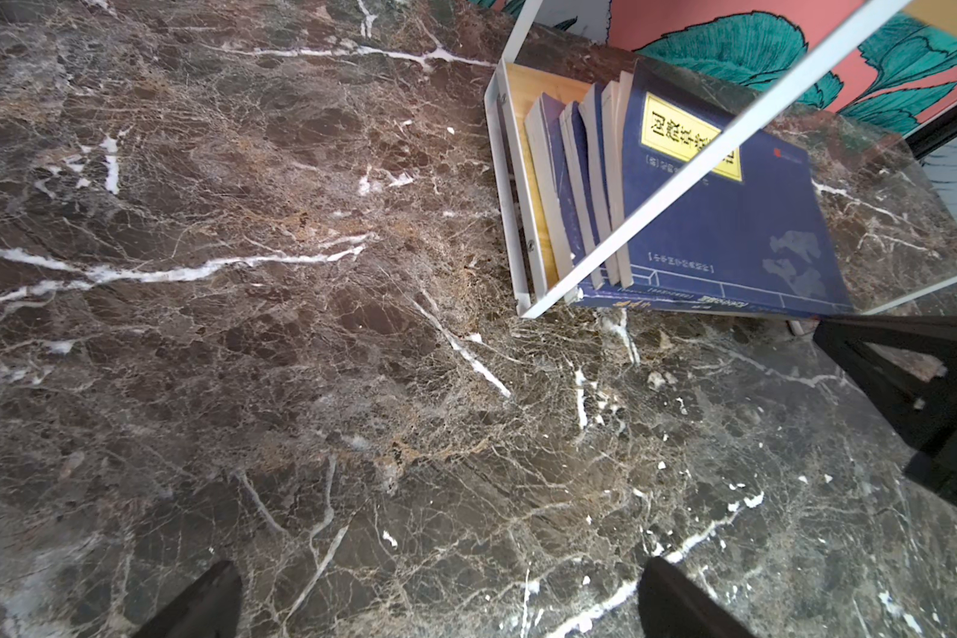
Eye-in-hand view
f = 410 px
In which direction and by how much should the end effector translate sideways to align with the navy book near (739, 244)? Use a full sentence.
=> Lining my fingers up with the navy book near (739, 244) takes a sideways move of 20.9 centimetres right.
In which direction and by how much should the end effector translate sideways to align with the yellow label near (675, 133)? Use a full sentence.
=> Lining my fingers up with the yellow label near (675, 133) takes a sideways move of 16.5 centimetres right.
By how much should the gripper move forward to bring its tips level with the yellow label near (675, 133)? Use a full sentence.
=> The forward offset of the yellow label near (675, 133) from the gripper's fingertips along the gripper's axis is 24.2 centimetres.
Seen from my wrist camera, is the yellow label near (675, 133) above or below my line, and how far? Use a full sentence.
=> In the wrist view, the vertical jog that puts the tool tip in line with the yellow label near (675, 133) is 8.6 centimetres up.
How far must the end effector move forward until its tips are level with the navy book near (739, 244)? Use a full sentence.
=> The fingertips would draw even with the navy book near (739, 244) after a forward move of 21.1 centimetres.
